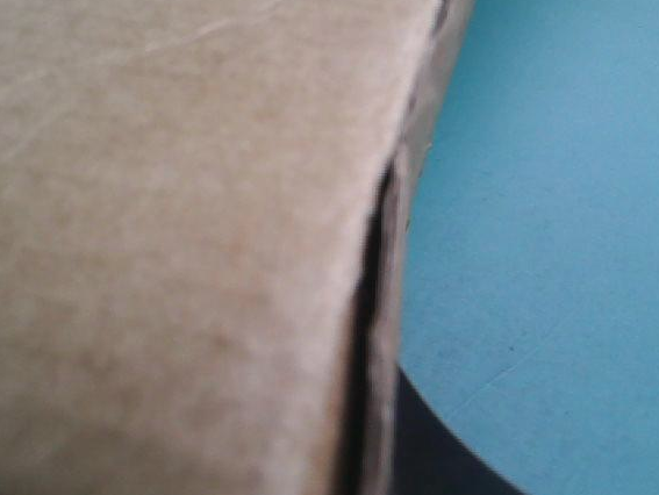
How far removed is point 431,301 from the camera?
10.20 inches

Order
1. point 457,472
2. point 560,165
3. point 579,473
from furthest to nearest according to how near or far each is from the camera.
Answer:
point 560,165 > point 579,473 > point 457,472

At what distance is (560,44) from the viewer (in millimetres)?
358

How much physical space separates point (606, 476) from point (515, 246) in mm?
103

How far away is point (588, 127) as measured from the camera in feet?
1.052

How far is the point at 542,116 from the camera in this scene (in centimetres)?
32.4

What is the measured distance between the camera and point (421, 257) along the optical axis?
0.889 feet

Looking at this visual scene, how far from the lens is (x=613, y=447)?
0.229 m

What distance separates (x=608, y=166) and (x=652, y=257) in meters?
0.056

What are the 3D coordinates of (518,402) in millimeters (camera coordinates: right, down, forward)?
(77, 63, 237)

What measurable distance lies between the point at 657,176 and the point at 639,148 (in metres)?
0.020

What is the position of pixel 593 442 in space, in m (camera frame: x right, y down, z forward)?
(0.103, 0.076, 0.230)

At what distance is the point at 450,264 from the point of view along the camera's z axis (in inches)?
10.62

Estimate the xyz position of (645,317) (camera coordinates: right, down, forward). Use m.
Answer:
(0.141, 0.031, 0.259)

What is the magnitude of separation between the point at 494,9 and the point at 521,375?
0.818ft

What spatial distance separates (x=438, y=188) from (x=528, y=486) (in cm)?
14.1

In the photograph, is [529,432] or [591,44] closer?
[529,432]

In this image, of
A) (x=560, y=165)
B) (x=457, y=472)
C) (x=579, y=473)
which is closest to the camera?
(x=457, y=472)

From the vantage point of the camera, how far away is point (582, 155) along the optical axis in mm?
309

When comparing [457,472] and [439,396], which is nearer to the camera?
[457,472]

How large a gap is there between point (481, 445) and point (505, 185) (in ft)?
0.436

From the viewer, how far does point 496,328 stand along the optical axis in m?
0.253
